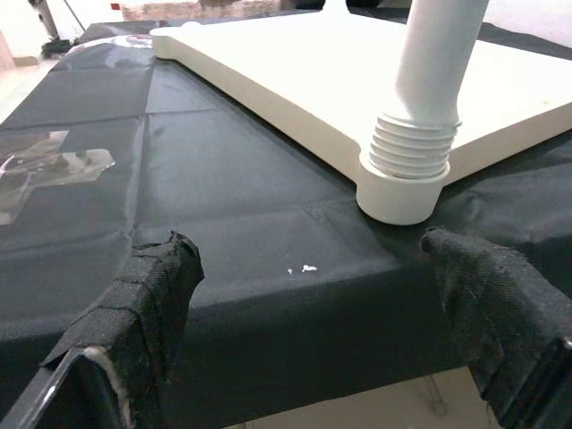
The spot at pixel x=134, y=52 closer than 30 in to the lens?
Yep.
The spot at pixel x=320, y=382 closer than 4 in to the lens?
Nope.
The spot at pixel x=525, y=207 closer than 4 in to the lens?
Nope.
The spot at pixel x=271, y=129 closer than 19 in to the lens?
Yep.
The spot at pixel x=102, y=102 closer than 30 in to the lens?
Yep.
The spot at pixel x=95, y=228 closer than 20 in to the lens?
Yep.
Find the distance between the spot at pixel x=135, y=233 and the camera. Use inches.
Maybe 8.9 in.
